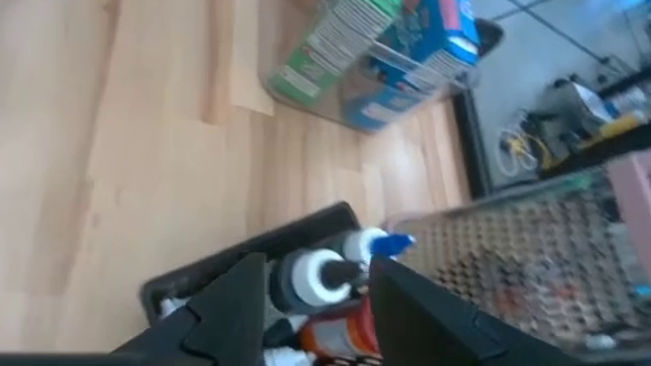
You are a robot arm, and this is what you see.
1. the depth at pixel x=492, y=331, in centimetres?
6.8 centimetres.
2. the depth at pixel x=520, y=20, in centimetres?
317.9 centimetres.
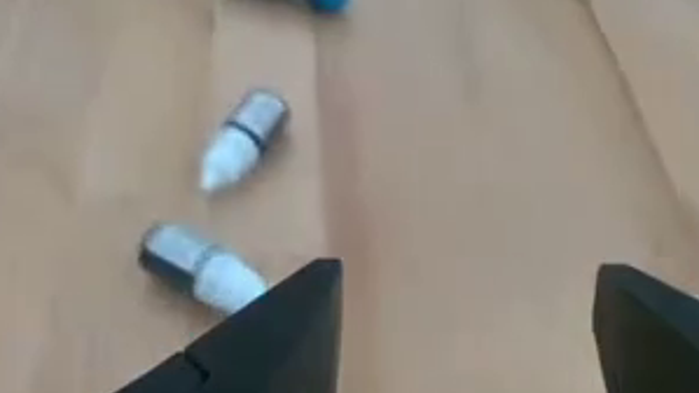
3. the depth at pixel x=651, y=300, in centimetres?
8.7 centimetres.
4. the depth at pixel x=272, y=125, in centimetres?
29.6 centimetres.
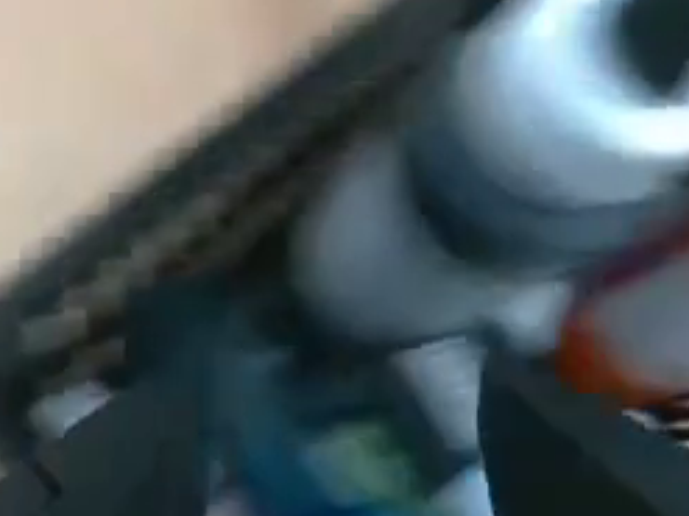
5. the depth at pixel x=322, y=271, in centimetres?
15.0 centimetres.
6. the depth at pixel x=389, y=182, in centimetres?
12.7 centimetres.
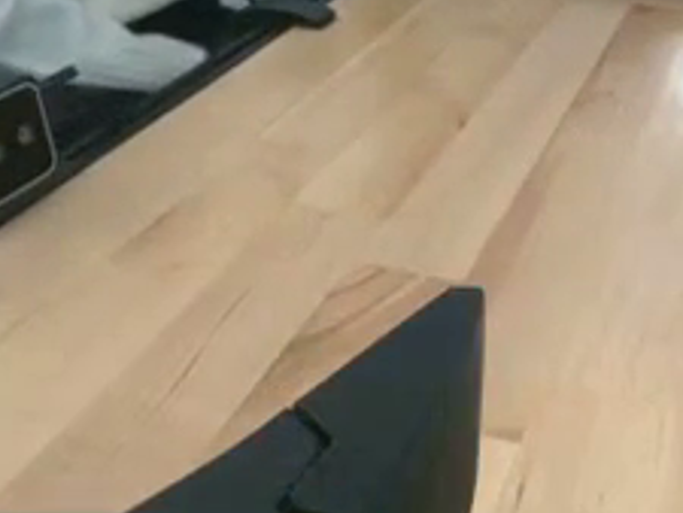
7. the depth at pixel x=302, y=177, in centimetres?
46.9 centimetres.
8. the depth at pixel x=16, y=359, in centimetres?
37.0 centimetres.
